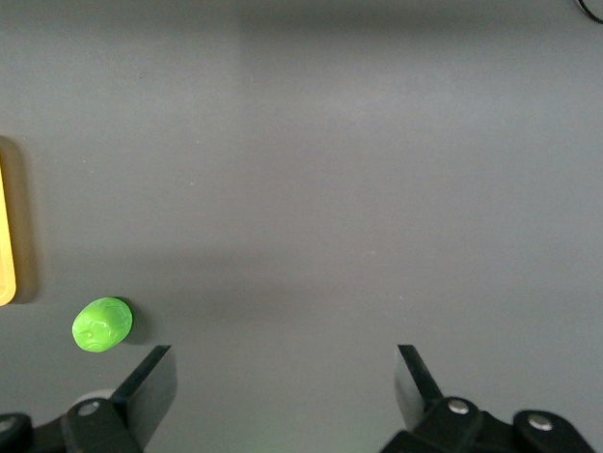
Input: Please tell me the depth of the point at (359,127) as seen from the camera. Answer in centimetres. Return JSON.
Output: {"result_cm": 53.5}
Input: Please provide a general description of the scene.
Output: A plain grey surface fills most of the view, with a small bright green rounded object resting toward the lower left. Part of a yellow object enters at the left edge, and a thin dark curved item is visible in the upper right corner. Two black gripper fingers extend into the view from the bottom.
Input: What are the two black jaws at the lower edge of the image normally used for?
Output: They are normally used for grasping and holding objects.
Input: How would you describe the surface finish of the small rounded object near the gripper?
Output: Glossy and slightly uneven
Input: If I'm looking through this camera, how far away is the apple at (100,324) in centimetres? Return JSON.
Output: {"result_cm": 54.2}
